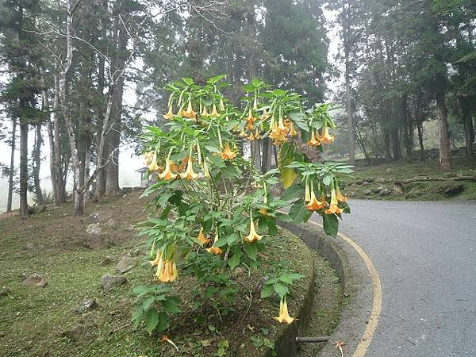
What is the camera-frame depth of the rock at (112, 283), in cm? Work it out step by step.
Opposite edges: (101, 287), (125, 277)
Physical size parallel to the image plane ≈ 31.5 cm
Size in pixels = √((125 − 101)² + (287 − 277)²) = 26 px
Focal length ≈ 310 px
Depth = focal length × physical size / size in pixels = 310 × 31.5 / 26 = 375.6 cm
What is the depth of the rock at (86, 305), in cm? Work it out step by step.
Opposite edges: (77, 310), (97, 302)
Physical size parallel to the image plane ≈ 22.9 cm
Size in pixels = √((97 − 77)² + (310 − 302)²) = 22 px
Depth = focal length × physical size / size in pixels = 310 × 22.9 / 22 = 322.7 cm
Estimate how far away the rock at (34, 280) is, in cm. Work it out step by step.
Opposite edges: (24, 279), (47, 284)
Physical size parallel to the image plane ≈ 30.6 cm
Size in pixels = √((47 − 24)² + (284 − 279)²) = 24 px
Depth = focal length × physical size / size in pixels = 310 × 30.6 / 24 = 395.2 cm
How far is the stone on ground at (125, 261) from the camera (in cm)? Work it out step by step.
Opposite edges: (118, 271), (134, 257)
Physical size parallel to the image plane ≈ 30.6 cm
Size in pixels = √((134 − 118)² + (271 − 257)²) = 21 px
Depth = focal length × physical size / size in pixels = 310 × 30.6 / 21 = 451.7 cm
